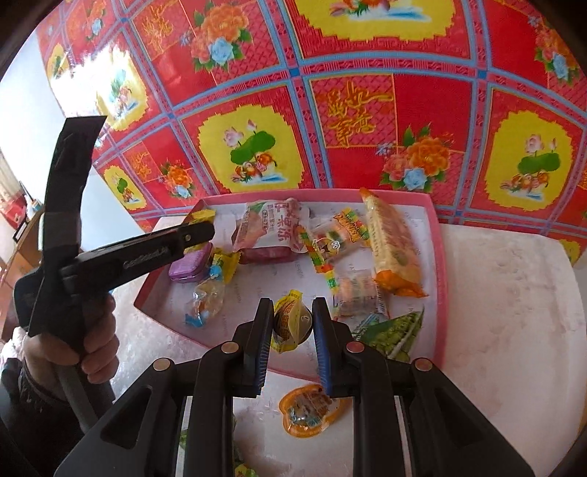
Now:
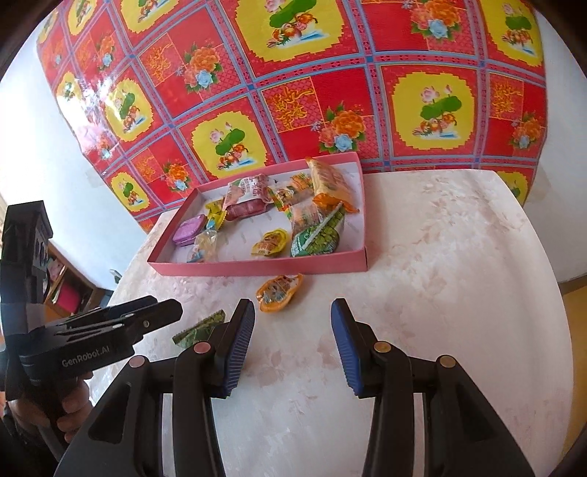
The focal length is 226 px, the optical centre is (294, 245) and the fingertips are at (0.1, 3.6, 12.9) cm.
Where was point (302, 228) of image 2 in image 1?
[351, 312]
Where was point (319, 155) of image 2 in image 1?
[378, 188]
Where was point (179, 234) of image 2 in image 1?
[176, 268]
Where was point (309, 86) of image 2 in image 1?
[388, 89]
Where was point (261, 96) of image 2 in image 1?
[308, 89]
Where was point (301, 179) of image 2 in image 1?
[349, 223]
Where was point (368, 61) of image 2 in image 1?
[480, 77]
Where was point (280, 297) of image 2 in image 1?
[314, 422]
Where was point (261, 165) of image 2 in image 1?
[293, 186]
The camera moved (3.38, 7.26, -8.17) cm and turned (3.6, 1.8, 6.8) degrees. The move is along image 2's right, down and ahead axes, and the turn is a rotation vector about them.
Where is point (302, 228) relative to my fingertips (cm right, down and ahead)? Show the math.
Match in image 1: (351, 312)
Lens distortion: small
With the camera's turn undone = (351, 312) rotated by (-3.6, -1.8, -6.8) degrees = (353, 320)
Shift in y = 320 − 228 = 92 px
Pixels from centre = 320 − 245 = 75 px
Depth = (focal length × move down − pixels from centre × move ahead) / shift = (226 × 7.26 − 75 × (-8.17)) / 92 = (1640.76 − (-612.75)) / 92 = 2253.51 / 92 = 24.5 cm
Right of the camera = (x − centre x) × depth / focal length = (302 − 294) × 24.5 / 226 = 0.9 cm
Down from the camera = (y − centre y) × depth / focal length = (228 − 245) × 24.5 / 226 = -1.8 cm
From the fingertips = (right, down, depth) − fingertips = (0.9, -1.8, 24.5) − (0.1, 3.6, 12.9) = (0.8, -5.4, 11.6) cm
Would the fingertips close on that exact spot? no
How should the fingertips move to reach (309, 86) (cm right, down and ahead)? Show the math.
Match in image 1: (388, 89)
Lens distortion: too large to triangulate
Depth ≈ 21.8 cm
Right of the camera ≈ 1.8 cm
Down from the camera ≈ -18.8 cm
From the fingertips = (right, down, depth) − fingertips = (1.8, -18.8, 21.8) − (0.1, 3.6, 12.9) = (1.7, -22.4, 8.9) cm
Would the fingertips close on that exact spot? no
